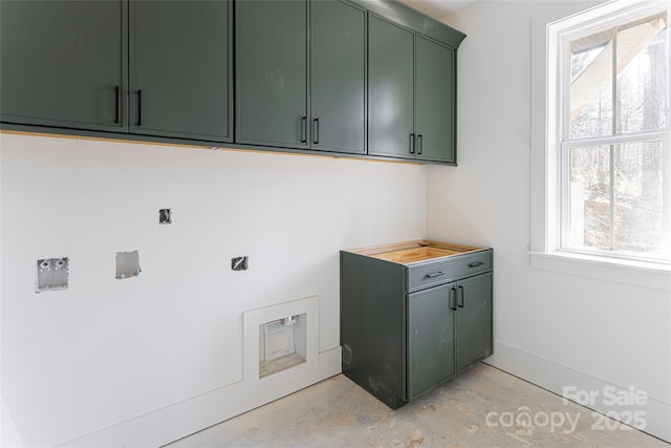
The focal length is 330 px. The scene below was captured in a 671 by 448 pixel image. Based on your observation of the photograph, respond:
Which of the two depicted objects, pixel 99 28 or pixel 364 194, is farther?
pixel 364 194

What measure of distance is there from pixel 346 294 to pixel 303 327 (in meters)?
0.39

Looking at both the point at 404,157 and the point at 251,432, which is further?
the point at 404,157

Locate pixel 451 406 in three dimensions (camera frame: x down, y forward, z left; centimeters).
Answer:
(115, 206, -73)

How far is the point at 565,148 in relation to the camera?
2.23 m

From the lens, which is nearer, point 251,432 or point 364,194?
point 251,432

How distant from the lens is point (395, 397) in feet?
6.63

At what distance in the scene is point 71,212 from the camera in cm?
149

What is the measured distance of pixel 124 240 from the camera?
63.6 inches

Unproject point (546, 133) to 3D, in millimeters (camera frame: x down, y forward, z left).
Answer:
(-607, 2195, -1422)

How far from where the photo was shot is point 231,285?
6.40ft

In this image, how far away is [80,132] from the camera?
125 centimetres

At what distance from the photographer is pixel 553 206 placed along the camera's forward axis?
88.4 inches

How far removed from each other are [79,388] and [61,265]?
1.94 feet

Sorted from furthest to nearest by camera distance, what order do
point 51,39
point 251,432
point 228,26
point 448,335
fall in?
point 448,335
point 251,432
point 228,26
point 51,39

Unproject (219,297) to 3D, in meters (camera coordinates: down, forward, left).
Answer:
(0.43, 1.91, 0.68)

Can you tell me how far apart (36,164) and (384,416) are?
2.20 meters

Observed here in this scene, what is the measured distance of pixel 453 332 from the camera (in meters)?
2.22

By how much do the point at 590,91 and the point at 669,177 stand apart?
70 centimetres

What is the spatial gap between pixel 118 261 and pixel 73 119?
702 mm

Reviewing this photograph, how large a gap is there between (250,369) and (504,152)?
7.65ft

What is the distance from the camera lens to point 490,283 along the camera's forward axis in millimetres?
2520

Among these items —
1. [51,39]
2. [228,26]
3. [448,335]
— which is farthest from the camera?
[448,335]
